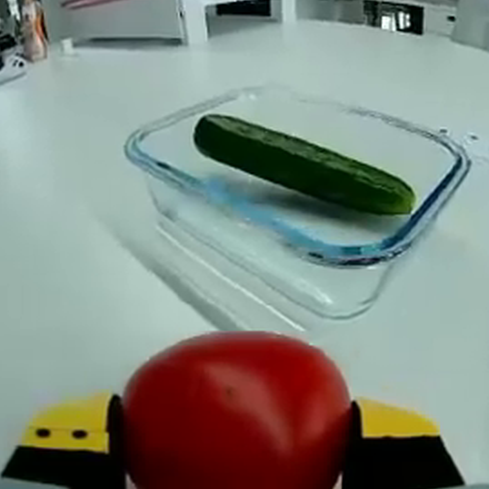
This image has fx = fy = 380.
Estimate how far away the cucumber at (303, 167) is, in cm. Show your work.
Physical span ≈ 3.1 cm
Opposite edges: (296, 189), (312, 144)
Apparent span = sqrt((312 - 296)^2 + (189 - 144)^2) = 48 px
Depth = focal length * physical span / apparent span = 380 * 3.1 / 48 = 24.5 cm
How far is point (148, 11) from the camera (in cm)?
86.4
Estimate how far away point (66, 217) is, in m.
0.29
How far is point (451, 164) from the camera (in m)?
0.21
